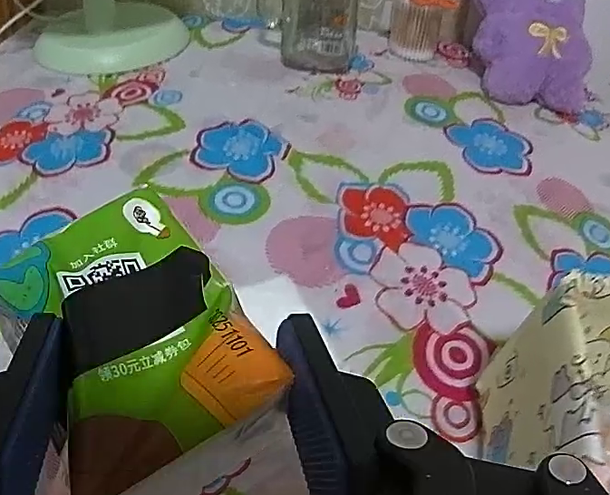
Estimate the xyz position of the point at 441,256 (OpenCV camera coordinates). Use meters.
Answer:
(0.090, 0.007, 0.360)

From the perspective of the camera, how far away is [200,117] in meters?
0.456

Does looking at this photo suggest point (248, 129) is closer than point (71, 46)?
Yes

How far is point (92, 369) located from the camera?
10.6cm

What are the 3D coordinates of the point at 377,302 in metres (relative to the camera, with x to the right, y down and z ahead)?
(0.043, 0.032, 0.326)

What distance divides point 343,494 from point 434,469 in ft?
0.046

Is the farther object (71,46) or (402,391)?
(71,46)

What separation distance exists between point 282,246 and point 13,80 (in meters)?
0.345

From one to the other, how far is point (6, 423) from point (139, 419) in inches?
1.24

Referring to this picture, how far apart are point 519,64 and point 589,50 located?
0.099m

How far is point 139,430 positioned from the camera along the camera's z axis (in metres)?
0.102

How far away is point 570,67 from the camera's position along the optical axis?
0.505 meters

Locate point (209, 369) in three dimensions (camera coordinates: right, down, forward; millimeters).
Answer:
(-18, 24, 107)

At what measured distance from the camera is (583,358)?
182 mm

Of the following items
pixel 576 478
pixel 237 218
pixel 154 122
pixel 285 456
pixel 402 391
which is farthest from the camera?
pixel 154 122

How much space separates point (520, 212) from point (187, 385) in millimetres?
354

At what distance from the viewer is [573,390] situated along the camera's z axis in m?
0.176

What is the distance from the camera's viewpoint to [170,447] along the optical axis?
0.102 metres

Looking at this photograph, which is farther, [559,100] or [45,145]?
[559,100]

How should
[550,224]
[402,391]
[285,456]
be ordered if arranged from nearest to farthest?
[285,456] → [402,391] → [550,224]

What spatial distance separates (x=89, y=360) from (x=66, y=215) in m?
0.274

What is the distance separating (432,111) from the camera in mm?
503

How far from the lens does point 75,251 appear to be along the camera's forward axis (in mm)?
121
